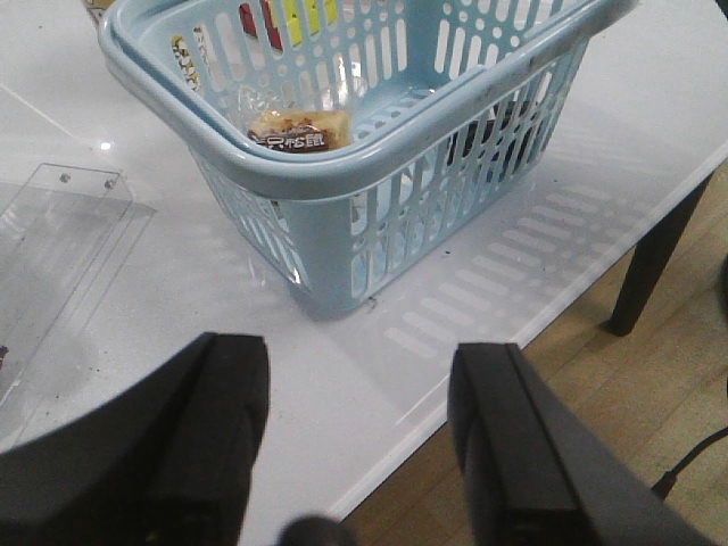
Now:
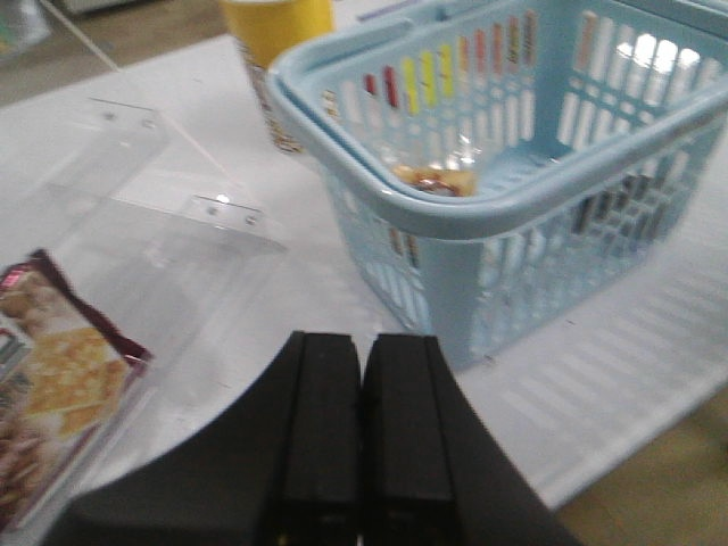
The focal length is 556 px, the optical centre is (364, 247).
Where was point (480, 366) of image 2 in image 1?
[364, 309]
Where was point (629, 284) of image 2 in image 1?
[503, 209]
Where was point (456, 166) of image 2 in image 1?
[330, 106]
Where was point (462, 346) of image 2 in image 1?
[346, 295]
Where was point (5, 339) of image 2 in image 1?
out of view
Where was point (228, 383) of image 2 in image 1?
[104, 367]
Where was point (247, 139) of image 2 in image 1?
[96, 88]
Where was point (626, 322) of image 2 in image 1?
[501, 247]
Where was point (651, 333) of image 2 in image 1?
[524, 255]
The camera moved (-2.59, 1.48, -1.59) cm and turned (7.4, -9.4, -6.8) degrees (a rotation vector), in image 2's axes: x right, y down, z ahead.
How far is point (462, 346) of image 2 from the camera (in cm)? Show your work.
In image 1: (346, 295)
Lens distortion: small
Without the rotation = (346, 295) rotated by (-7.4, 9.4, 6.8) degrees = (428, 372)
Disparity in x = 428 - 462 = -34 px
Pixels from centre = 428 - 364 = 64 px
Depth = (focal length · move right - pixels from centre · move ahead) / disparity = (556 · (-2.59) - 64 · (-1.59)) / (-34) = (-1440.04 - (-101.76)) / (-34) = -1338.28 / (-34) = 39.4 cm
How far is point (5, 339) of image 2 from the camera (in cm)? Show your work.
In image 1: out of view, so can't triangulate
Depth by eye ≈ 35.2 cm
